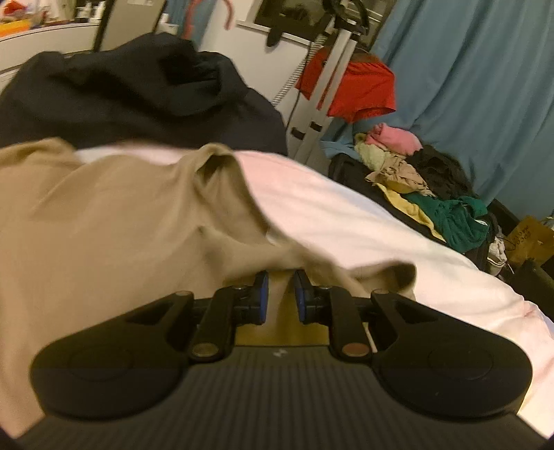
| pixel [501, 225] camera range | 1092 mm |
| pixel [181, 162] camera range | 250 mm |
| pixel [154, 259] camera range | 171 mm |
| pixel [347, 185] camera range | 866 mm |
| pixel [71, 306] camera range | 118 mm |
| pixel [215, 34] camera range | 1228 mm |
